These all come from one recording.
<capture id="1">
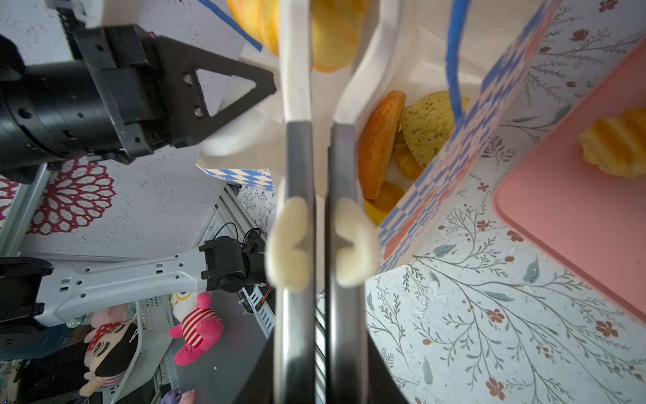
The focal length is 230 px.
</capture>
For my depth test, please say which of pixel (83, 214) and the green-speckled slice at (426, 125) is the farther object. Pixel (83, 214) sits farther back.
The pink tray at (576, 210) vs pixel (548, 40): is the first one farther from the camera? no
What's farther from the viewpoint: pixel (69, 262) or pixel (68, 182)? It would be pixel (68, 182).
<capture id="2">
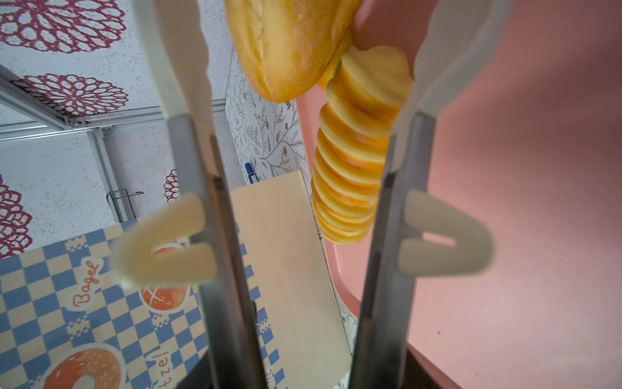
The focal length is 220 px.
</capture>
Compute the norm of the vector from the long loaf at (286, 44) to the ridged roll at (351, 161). Around 69 mm, point to point.
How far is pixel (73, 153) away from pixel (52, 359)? Roughly 695 mm in a straight line.
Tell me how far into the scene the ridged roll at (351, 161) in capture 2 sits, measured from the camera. Its depth is about 132 mm.
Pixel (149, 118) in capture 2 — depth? About 677 mm.
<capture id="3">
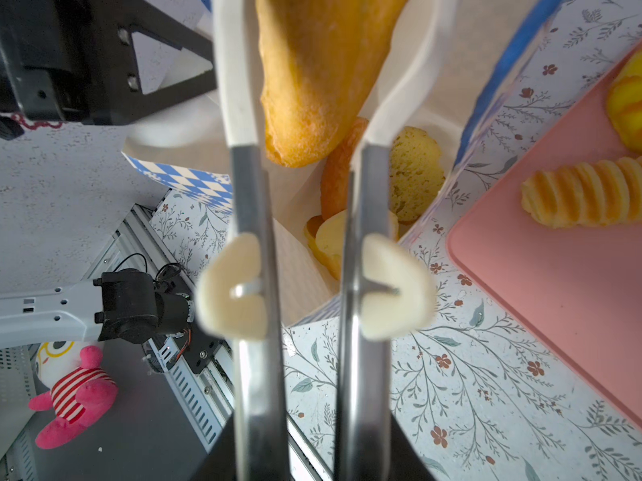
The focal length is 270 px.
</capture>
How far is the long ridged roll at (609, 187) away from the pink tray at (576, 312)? About 123 mm, straight-line.
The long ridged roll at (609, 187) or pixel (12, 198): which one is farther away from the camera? It's pixel (12, 198).
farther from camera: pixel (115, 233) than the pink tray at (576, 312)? yes
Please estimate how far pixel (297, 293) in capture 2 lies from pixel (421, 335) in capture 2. approx 162 mm
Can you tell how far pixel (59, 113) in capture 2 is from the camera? 550 mm.
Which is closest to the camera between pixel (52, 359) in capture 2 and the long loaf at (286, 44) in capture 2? The long loaf at (286, 44) in capture 2, I think.
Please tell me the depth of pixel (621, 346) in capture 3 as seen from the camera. Estimated at 272 mm.
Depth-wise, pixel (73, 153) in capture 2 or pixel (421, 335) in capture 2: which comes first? Pixel (421, 335) in capture 2 is nearer the lens.
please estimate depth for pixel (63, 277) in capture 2 That's 168 mm.
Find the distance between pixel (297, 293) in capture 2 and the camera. That's 292 mm.
